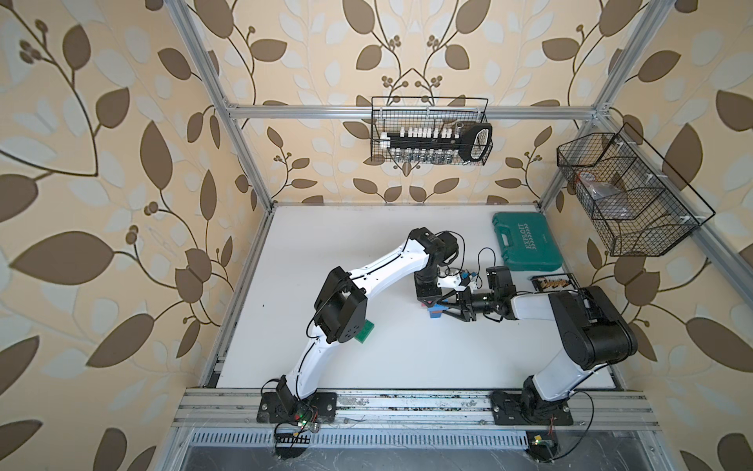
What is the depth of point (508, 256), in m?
1.006
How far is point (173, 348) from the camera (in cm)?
74.4
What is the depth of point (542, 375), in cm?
63.3
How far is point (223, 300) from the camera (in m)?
0.963
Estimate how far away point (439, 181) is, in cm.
117.4
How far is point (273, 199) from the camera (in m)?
1.269
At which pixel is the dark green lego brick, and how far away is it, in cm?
(367, 327), 88.2 cm
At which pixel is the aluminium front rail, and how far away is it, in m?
(192, 409), 0.765 m
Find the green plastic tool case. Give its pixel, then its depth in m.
(527, 242), 1.036 m
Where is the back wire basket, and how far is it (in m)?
(389, 114), 0.926 m
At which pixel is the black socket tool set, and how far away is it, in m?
(465, 142), 0.848 m
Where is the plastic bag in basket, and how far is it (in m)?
(609, 201), 0.710 m
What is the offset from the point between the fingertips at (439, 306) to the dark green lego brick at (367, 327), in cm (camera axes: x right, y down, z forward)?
-22.1, 6.4, -0.1
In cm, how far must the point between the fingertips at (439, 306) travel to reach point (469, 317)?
9.3
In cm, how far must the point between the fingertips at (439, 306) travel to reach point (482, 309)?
12.7
